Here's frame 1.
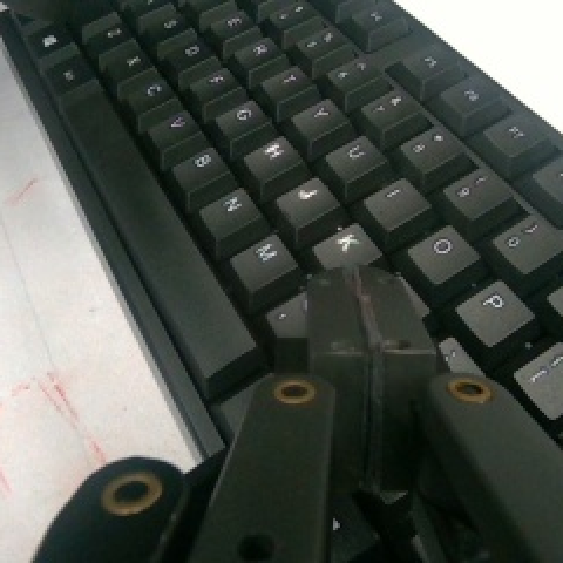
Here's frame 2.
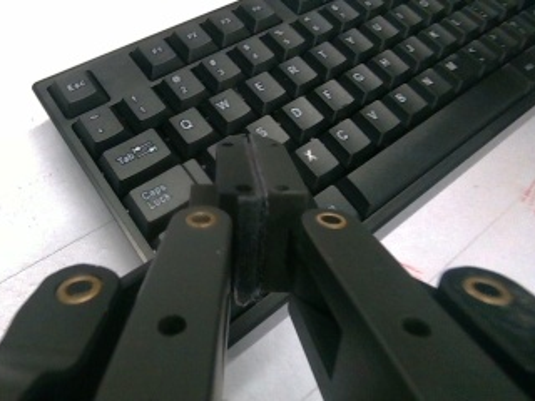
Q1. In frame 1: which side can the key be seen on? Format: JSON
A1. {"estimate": "right"}

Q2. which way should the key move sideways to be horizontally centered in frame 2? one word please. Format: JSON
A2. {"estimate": "right"}

